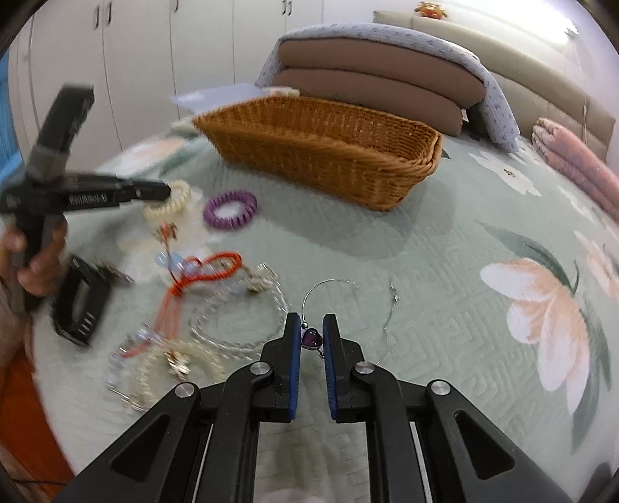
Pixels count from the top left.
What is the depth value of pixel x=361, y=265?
roughly 181 mm
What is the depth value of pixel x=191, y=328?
roughly 139 mm
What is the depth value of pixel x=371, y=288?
roughly 166 mm
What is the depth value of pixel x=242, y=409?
roughly 59 mm
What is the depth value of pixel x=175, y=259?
roughly 179 mm
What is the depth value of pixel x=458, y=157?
roughly 390 mm
